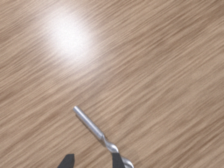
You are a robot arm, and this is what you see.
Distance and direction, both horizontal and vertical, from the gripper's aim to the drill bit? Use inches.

Right by 0.1in, up by 0.3in.

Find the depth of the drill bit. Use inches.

4.3in.

